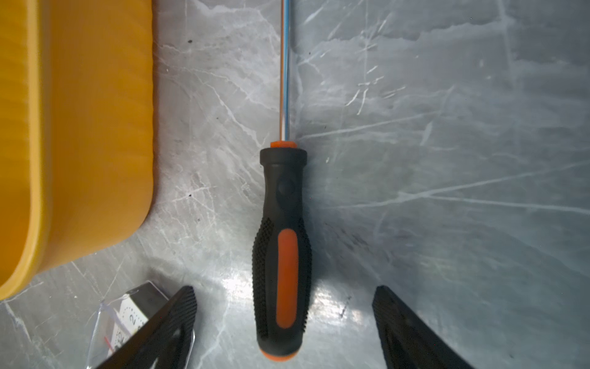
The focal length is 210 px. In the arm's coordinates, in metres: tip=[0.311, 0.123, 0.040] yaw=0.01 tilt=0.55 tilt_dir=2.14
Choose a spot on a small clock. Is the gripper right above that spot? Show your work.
Small clock: pixel (128, 315)
Spot straight below the gripper: (287, 296)
Error right in the picture ≈ -0.112 m
Error up in the picture ≈ -0.034 m
Picture right, in the arm's axes = (cos(yaw), sin(yaw)) = (cos(0.01), sin(0.01)) = (1.000, 0.010)
Picture up, in the arm's axes = (-sin(yaw), cos(yaw)) = (-0.010, 1.000)
Move = error right × picture right + error up × picture up = -0.112 × (1.000, 0.010) + (-0.034) × (-0.010, 1.000) = (-0.112, -0.035) m
Target = tip + move = (0.311, 0.123) + (-0.112, -0.035) = (0.199, 0.088) m
Length of the move = √((-0.112)² + (-0.035)²) = 0.117 m
Lined up (within 0.02 m)? 0.117 ≥ 0.02, so no
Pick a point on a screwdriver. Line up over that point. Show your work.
Screwdriver: pixel (285, 255)
Spot straight below the gripper: (287, 296)
Error right in the picture ≈ -0.002 m
Error up in the picture ≈ 0.017 m
Picture right, in the arm's axes = (cos(yaw), sin(yaw)) = (cos(0.01), sin(0.01)) = (1.000, 0.010)
Picture up, in the arm's axes = (-sin(yaw), cos(yaw)) = (-0.010, 1.000)
Move = error right × picture right + error up × picture up = -0.002 × (1.000, 0.010) + 0.017 × (-0.010, 1.000) = (-0.002, 0.017) m
Target = tip + move = (0.311, 0.123) + (-0.002, 0.017) = (0.309, 0.140) m
Length of the move = √((-0.002)² + 0.017²) = 0.017 m
Already lined up (within 0.02 m)? 0.017 < 0.02, so yes
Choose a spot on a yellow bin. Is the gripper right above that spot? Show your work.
Yellow bin: pixel (96, 128)
Spot straight below the gripper: (287, 296)
Error right in the picture ≈ -0.096 m
Error up in the picture ≈ 0.074 m
Picture right, in the arm's axes = (cos(yaw), sin(yaw)) = (cos(0.01), sin(0.01)) = (1.000, 0.010)
Picture up, in the arm's axes = (-sin(yaw), cos(yaw)) = (-0.010, 1.000)
Move = error right × picture right + error up × picture up = -0.096 × (1.000, 0.010) + 0.074 × (-0.010, 1.000) = (-0.097, 0.073) m
Target = tip + move = (0.311, 0.123) + (-0.097, 0.073) = (0.214, 0.196) m
Length of the move = √((-0.097)² + 0.073²) = 0.121 m
Lined up (within 0.02 m)? 0.121 ≥ 0.02, so no
